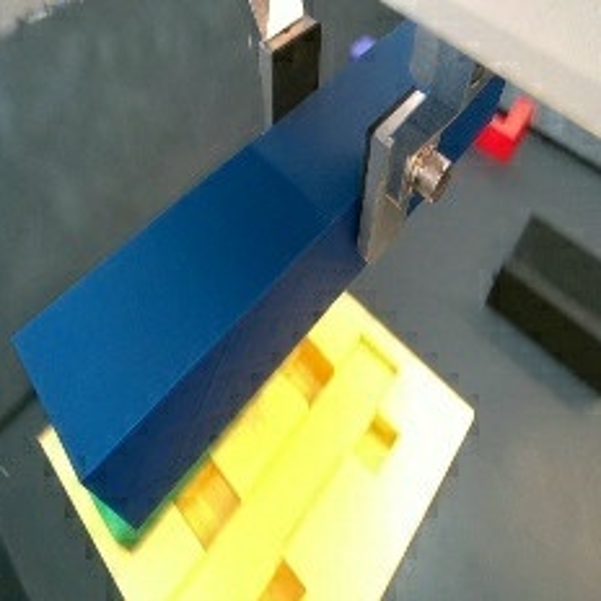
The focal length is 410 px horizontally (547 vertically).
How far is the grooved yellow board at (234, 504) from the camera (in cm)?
27.6
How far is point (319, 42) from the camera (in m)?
0.15
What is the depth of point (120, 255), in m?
0.12
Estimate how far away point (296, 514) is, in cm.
28.2
